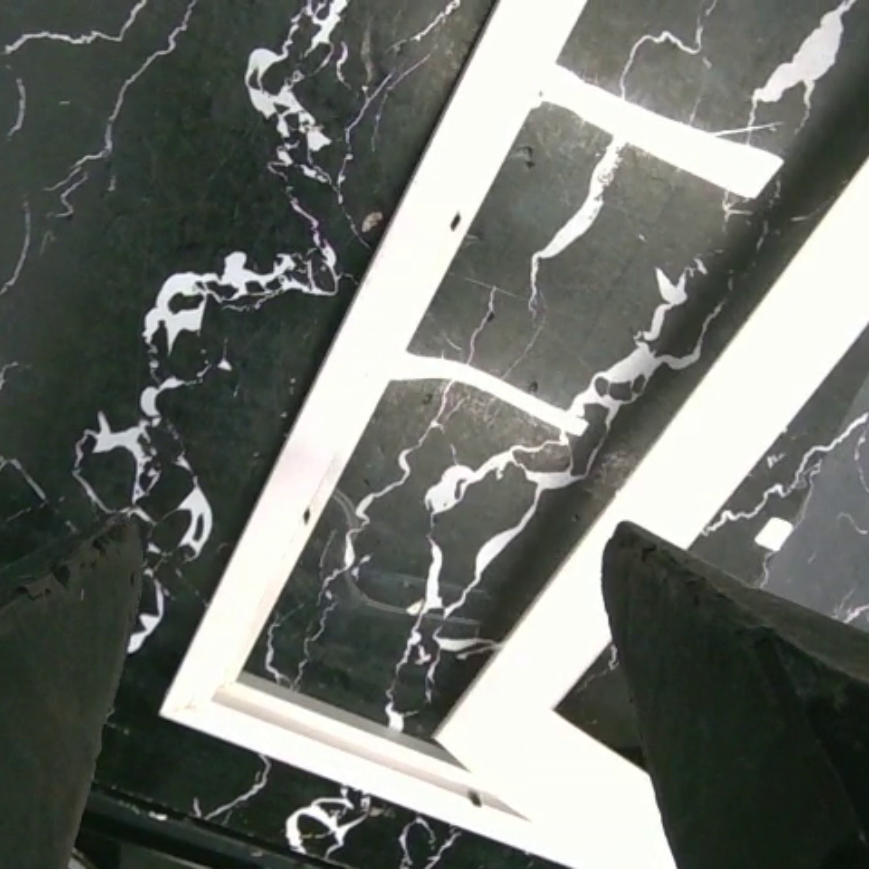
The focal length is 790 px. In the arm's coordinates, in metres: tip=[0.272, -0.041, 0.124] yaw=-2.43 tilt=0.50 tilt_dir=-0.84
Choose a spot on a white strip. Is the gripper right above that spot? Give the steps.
White strip: at (725, 162)
Where the gripper would land: (377, 373)
Error right in the image ≈ 0.099 m
Error up in the image ≈ 0.065 m
Image right, in the arm's axes = (cos(yaw), sin(yaw)) = (cos(-2.43), sin(-2.43)) = (-0.757, -0.653)
Image up, in the arm's axes = (-sin(yaw), cos(yaw)) = (0.653, -0.757)
Move = error right × image right + error up × image up = 0.099 × (-0.757, -0.653) + 0.065 × (0.653, -0.757) = (-0.032, -0.114) m
Target = tip + move = (0.272, -0.041) + (-0.032, -0.114) = (0.240, -0.155) m
Distance to move = √((-0.032)² + (-0.114)²) = 0.118 m
Lined up (within 0.02 m)? 0.118 ≥ 0.02, so no
